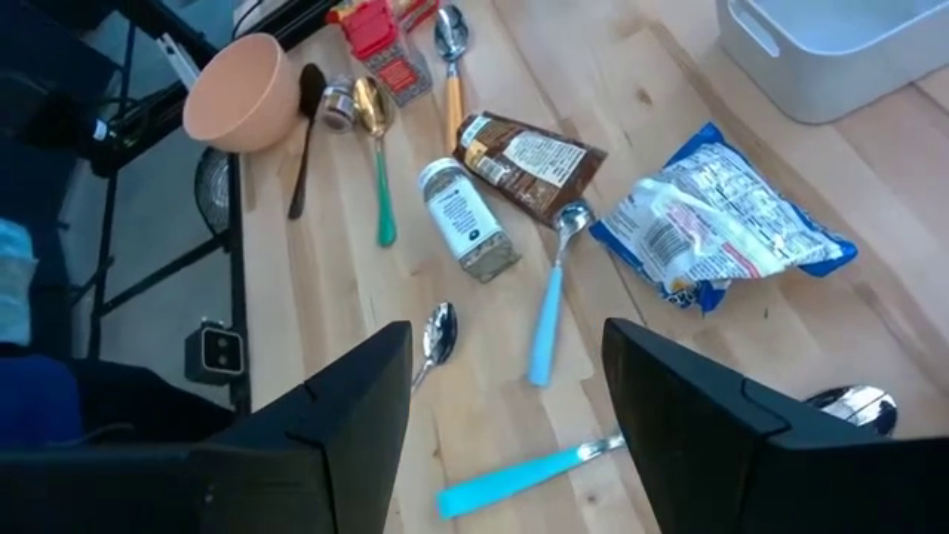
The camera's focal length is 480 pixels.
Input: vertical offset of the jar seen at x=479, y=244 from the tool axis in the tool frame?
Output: 6.2 cm down
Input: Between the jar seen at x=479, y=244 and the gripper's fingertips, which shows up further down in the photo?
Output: the gripper's fingertips
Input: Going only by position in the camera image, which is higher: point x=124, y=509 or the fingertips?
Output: the fingertips
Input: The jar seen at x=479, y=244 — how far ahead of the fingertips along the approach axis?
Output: roughly 26.0 cm
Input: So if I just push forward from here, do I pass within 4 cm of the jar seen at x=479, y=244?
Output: no
